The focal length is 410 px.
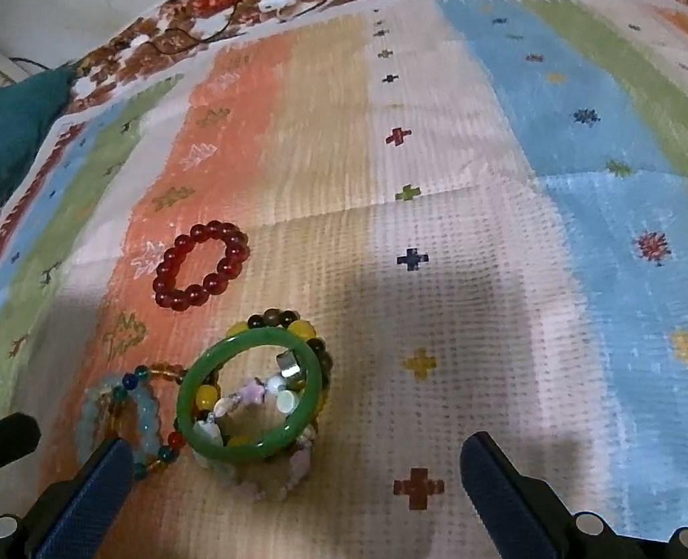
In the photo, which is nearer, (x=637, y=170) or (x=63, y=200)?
(x=637, y=170)

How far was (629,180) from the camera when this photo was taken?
0.209m

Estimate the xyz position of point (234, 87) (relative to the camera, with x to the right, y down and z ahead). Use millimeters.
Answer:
(-122, -230, 436)

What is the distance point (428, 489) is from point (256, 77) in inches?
17.80

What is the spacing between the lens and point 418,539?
0.438 feet

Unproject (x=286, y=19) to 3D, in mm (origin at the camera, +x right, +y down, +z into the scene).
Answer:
(-79, -416, 555)

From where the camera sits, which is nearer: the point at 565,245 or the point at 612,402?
the point at 612,402

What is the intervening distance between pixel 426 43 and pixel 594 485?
417mm

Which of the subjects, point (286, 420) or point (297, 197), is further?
point (297, 197)

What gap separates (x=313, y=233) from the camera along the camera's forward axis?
0.252 metres

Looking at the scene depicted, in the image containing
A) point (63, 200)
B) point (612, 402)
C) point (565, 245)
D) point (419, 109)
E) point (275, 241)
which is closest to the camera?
point (612, 402)

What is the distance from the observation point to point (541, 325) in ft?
0.573

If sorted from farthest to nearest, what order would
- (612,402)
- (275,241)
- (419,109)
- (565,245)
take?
(419,109)
(275,241)
(565,245)
(612,402)

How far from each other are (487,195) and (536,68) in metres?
0.186

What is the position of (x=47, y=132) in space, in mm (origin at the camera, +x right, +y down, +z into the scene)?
(-577, -320, 628)

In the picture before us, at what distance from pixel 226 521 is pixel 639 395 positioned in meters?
0.195

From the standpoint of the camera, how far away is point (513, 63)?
32.0 cm

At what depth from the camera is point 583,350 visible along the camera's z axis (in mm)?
162

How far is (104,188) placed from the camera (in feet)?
1.290

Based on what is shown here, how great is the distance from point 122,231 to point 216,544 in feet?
0.906

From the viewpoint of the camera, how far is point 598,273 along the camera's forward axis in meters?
0.181

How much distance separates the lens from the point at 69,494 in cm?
6.5

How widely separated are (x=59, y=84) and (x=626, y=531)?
3.602ft
